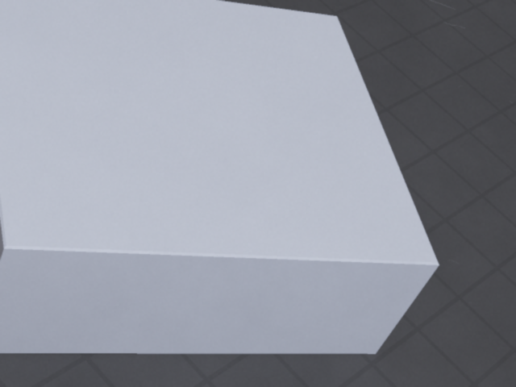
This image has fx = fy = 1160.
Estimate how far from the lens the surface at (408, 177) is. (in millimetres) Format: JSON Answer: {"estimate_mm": 642}
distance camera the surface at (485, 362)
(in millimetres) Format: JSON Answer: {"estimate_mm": 567}
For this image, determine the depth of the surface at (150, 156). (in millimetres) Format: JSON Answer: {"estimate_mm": 481}
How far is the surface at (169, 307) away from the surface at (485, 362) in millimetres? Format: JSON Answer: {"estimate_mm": 176}
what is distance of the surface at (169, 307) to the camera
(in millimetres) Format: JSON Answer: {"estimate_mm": 477}
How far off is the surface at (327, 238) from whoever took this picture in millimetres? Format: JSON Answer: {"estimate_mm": 485}
